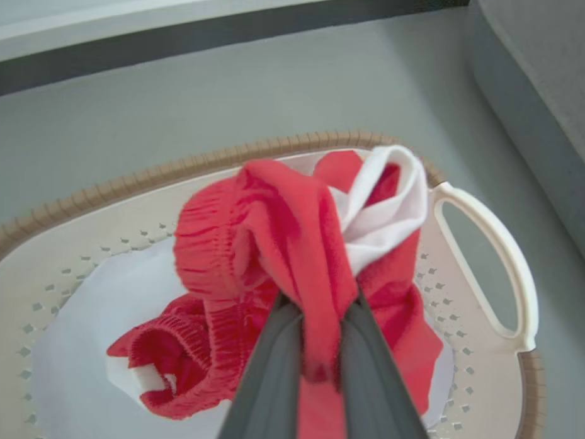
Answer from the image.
Operator: Depth comparison between the dark baseboard at (162, 39) and the point at (34, 311): which is farther? Tell me briefly.
Robot: I'd go with the dark baseboard at (162, 39).
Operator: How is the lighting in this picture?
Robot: The lighting is soft and fairly even, without harsh shadows.
Operator: From this vantage point, how far off is the point at (194, 429) (centimetres)? Tell me briefly.
Robot: Maybe 21 centimetres.
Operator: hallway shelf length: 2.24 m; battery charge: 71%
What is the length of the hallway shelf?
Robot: The hallway shelf is 2.24 m long.
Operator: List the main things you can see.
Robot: red and white fabric, gripper jaws, basket, floor
Operator: Based on this photo, what's the distance between the point at (194, 429) and the dark baseboard at (162, 39) (centimetres)? Tell me briefly.
Robot: The distance is about 40 centimetres.
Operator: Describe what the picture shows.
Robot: A gripper is holding a bunched-up piece of red and white fabric over a pale basket with a brown rim and a white handle.
Operator: Which has the larger distance to the camera, the point at (543, 130) or the point at (193, 163)? Tell me briefly.
Robot: Looks like the point at (543, 130).
